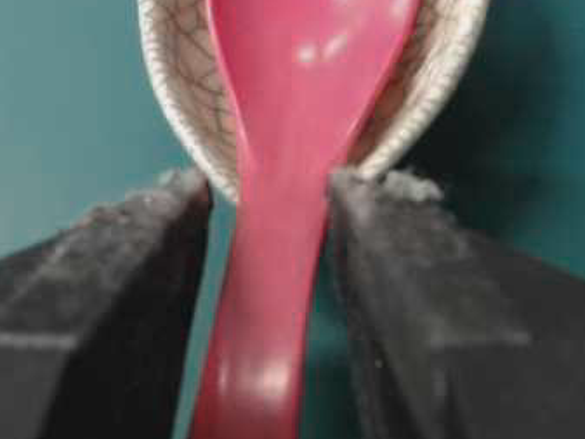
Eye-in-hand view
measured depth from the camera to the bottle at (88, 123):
Not in view
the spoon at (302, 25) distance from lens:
20 centimetres
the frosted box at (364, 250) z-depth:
Not in the image
